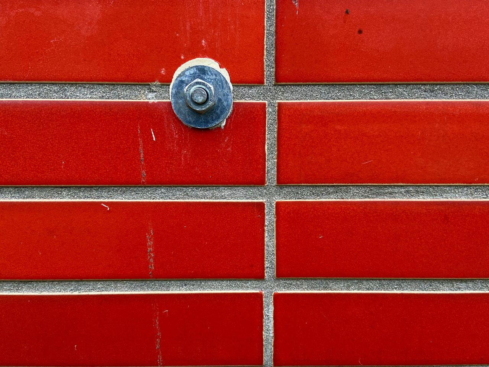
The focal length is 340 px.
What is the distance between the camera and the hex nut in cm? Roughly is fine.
21
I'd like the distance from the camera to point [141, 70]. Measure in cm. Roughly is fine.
22
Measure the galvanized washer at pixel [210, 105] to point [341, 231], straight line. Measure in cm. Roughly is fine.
12
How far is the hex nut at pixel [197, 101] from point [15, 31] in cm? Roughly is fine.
13
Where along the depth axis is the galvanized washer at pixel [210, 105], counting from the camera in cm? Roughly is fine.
21
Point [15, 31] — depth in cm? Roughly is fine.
22
